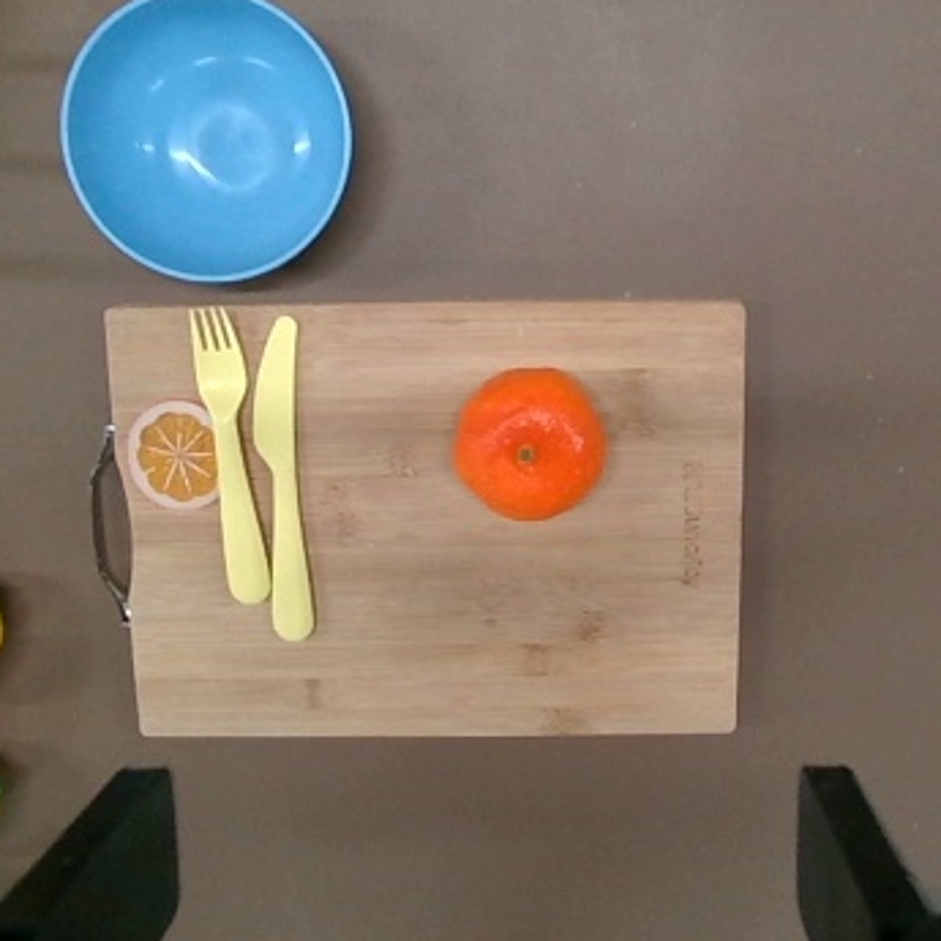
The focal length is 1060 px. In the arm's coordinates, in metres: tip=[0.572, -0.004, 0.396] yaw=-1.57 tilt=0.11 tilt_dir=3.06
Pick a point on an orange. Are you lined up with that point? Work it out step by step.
Orange: at (533, 445)
Where the gripper would land: (542, 375)
Offset right in the image ≈ -0.005 m
Offset up in the image ≈ -0.028 m
Image right, in the arm's axes = (cos(yaw), sin(yaw)) = (cos(-1.57), sin(-1.57)) = (0.001, -1.000)
Image up, in the arm's axes = (-sin(yaw), cos(yaw)) = (1.000, 0.001)
Move = offset right × image right + offset up × image up = -0.005 × (0.001, -1.000) + (-0.028) × (1.000, 0.001) = (-0.028, 0.005) m
New position = tip + move = (0.572, -0.004) + (-0.028, 0.005) = (0.544, 0.001) m
Length of the move = √((-0.028)² + 0.005²) = 0.028 m
Lined up (within 0.02 m)? 0.028 ≥ 0.02, so no
